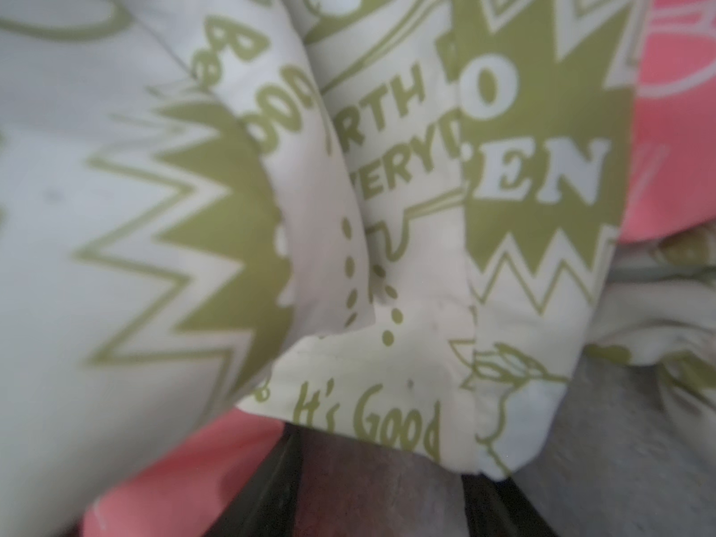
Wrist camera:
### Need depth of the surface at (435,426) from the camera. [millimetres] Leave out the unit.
68

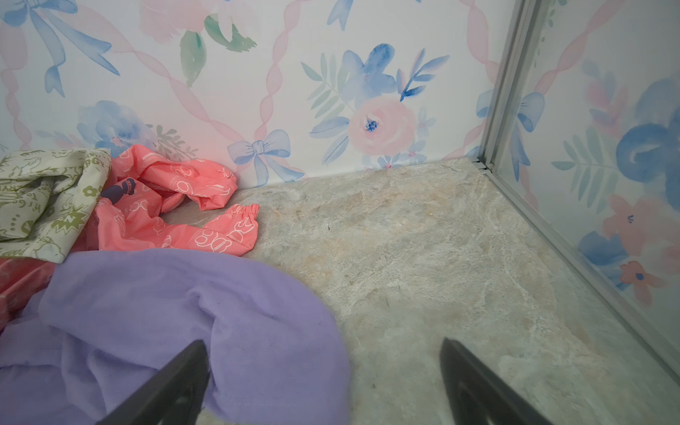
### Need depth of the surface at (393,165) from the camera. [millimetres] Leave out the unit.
586

